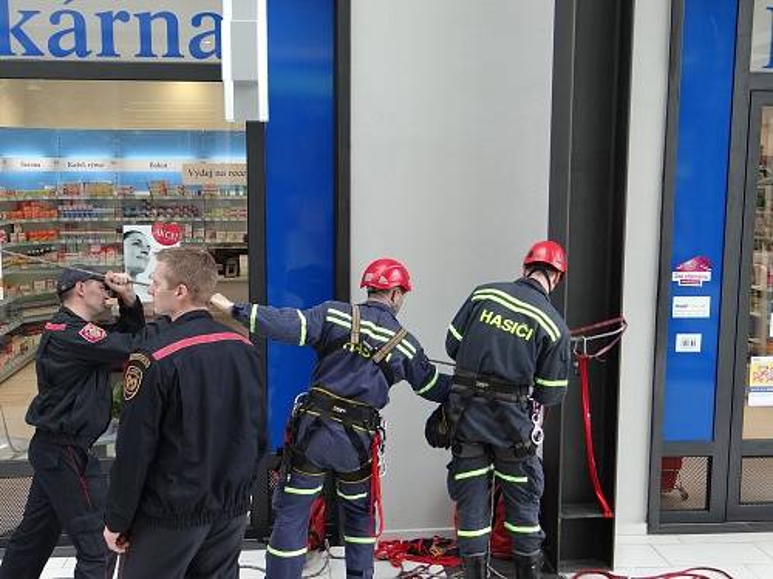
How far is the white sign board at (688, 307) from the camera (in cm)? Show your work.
Edge pixels: (671, 307), (710, 307)
Actual size ≈ 23.0 cm
Size in the image = 710 − 671 = 39 px
Focal length ≈ 810 px
Distance = focal length × actual size ÷ size in the image = 810 × 23.0 ÷ 39 = 477.7 cm
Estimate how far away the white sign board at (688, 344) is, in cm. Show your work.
Edge pixels: (674, 343), (701, 343)
Actual size ≈ 16.1 cm
Size in the image = 701 − 674 = 27 px
Distance = focal length × actual size ÷ size in the image = 810 × 16.1 ÷ 27 = 483.0 cm
